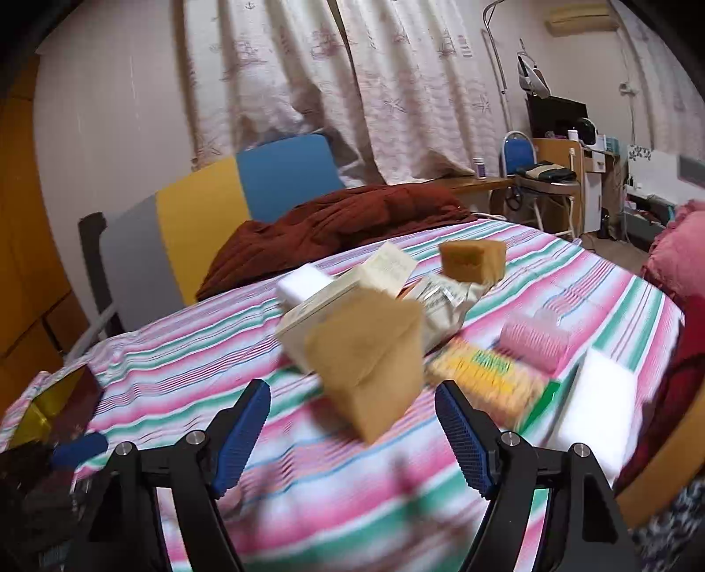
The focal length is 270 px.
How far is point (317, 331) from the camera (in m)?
0.185
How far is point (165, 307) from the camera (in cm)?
92.6
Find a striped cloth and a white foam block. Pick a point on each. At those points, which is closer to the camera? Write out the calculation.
Striped cloth: pixel (317, 499), depth ~ 14.0 cm
White foam block: pixel (307, 280), depth ~ 31.6 cm
Depths: 14.0 < 31.6
Closer: striped cloth
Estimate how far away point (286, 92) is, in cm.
85.8
